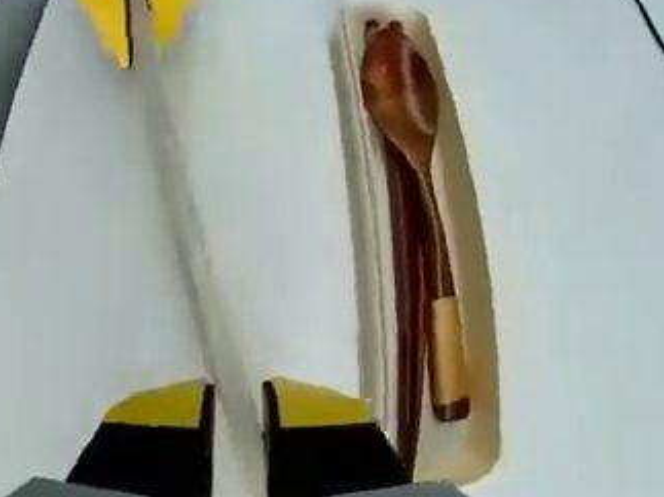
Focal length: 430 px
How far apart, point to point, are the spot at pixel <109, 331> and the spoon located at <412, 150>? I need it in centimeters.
15.4 centimeters

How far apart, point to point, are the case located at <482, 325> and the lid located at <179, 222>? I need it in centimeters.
13.7 centimeters

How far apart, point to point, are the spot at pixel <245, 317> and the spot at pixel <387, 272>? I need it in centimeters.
6.2 centimeters

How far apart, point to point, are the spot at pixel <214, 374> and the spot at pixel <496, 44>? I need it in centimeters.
26.1 centimeters

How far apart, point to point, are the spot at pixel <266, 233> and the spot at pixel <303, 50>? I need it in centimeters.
10.8 centimeters

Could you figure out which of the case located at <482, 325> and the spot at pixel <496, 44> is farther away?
The spot at pixel <496, 44>

